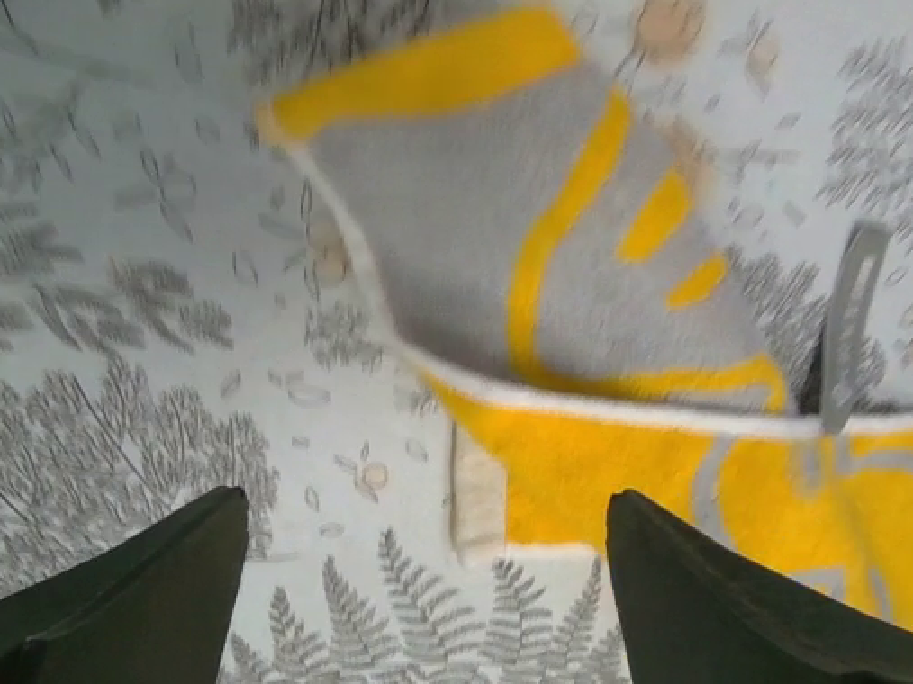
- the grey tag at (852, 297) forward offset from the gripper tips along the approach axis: 10.2 centimetres
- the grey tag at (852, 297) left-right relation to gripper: right
